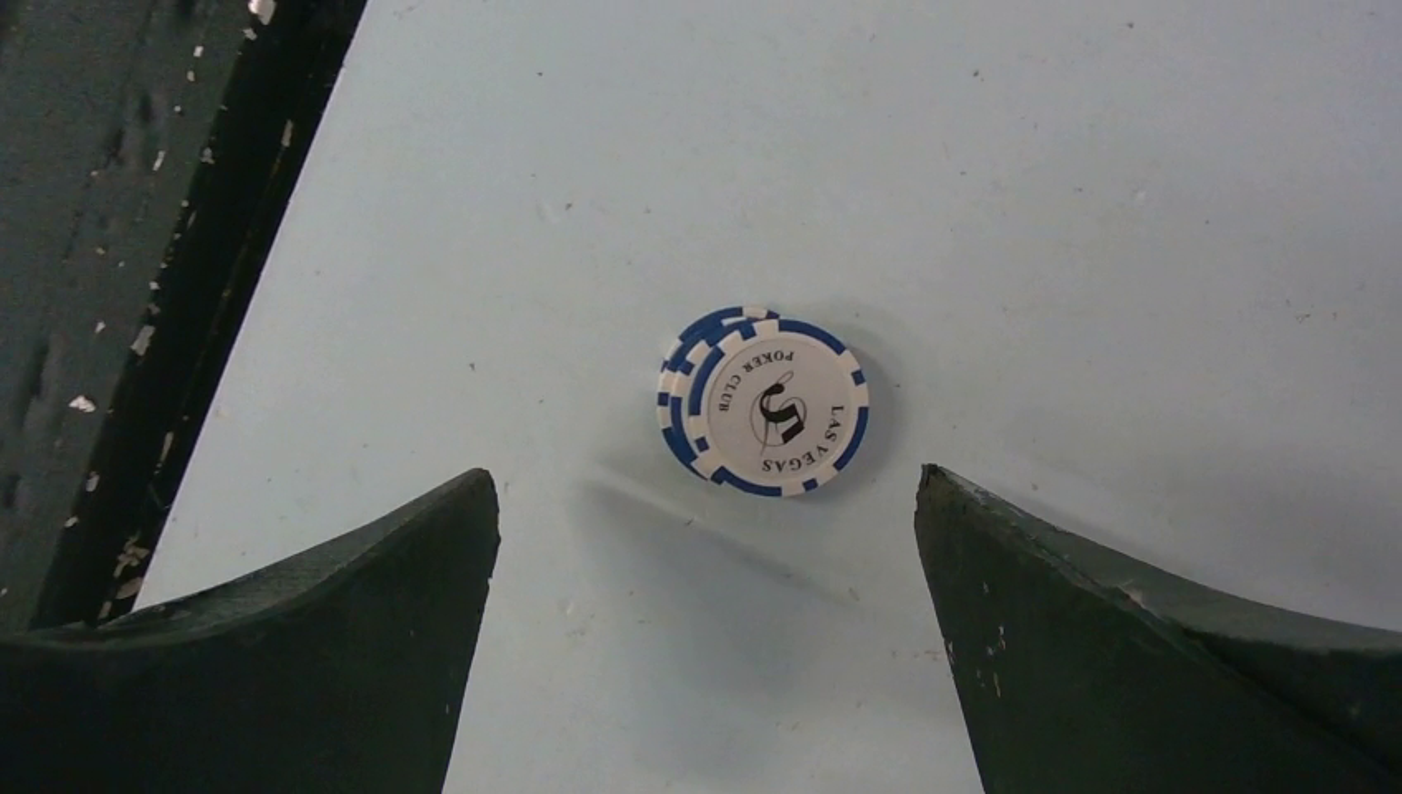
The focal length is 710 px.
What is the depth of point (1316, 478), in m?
0.18
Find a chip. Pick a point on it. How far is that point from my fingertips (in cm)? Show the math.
Where the fingertips would meet: pixel (704, 482), depth: about 14.9 cm
Chip: pixel (776, 404), depth: about 15.7 cm
Forward = object depth - fingertip depth = 15.7 - 14.9 = 0.8 cm
Right of the fingertips: about 1.6 cm
Down from the fingertips: about -1.6 cm
Total distance = sqrt(forward^2 + right^2 + down^2) = sqrt(0.8^2 + 1.6^2 + (-1.6)^2) = 2.4 cm
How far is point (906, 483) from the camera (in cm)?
17.6
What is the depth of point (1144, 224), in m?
0.17
